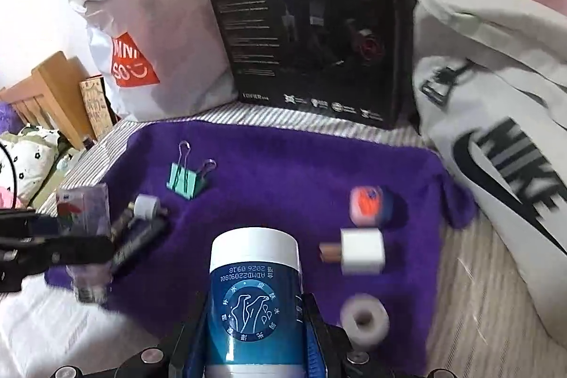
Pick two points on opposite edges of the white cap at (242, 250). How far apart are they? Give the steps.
Physical span: about 3.2 cm
Endpoints: (211, 250), (297, 250)
Apparent span = 297 - 211 = 86 px
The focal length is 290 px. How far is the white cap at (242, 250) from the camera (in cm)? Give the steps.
Depth = focal length * physical span / apparent span = 290 * 3.2 / 86 = 10.8 cm
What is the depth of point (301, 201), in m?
0.255
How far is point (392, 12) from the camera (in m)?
0.187
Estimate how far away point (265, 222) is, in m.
0.250
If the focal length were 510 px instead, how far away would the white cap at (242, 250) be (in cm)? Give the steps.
Depth = focal length * physical span / apparent span = 510 * 3.2 / 86 = 19.0 cm
